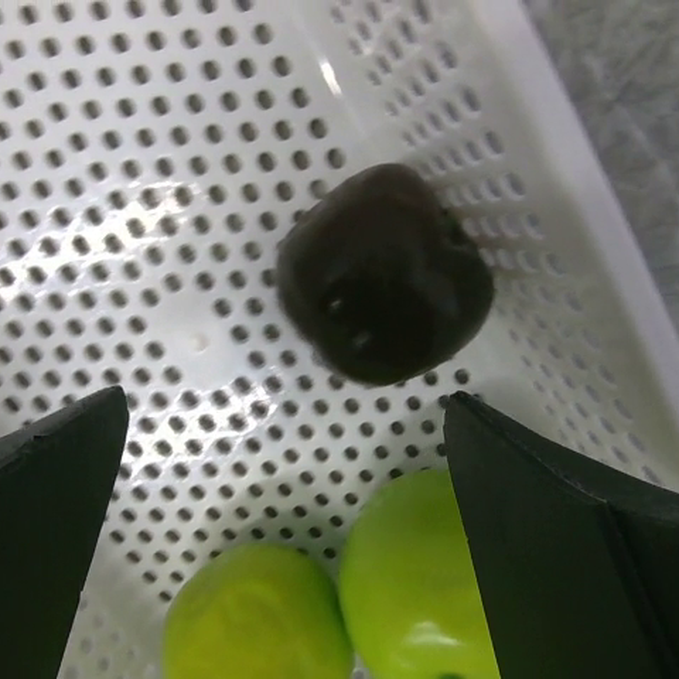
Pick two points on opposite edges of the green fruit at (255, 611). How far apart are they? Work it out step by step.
True size ≈ 6.3 cm
Edge pixels: (169, 611), (338, 611)
Apparent size = 338 - 169 = 169 px
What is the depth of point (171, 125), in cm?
19.5
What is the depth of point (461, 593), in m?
0.163
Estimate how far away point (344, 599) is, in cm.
19.2
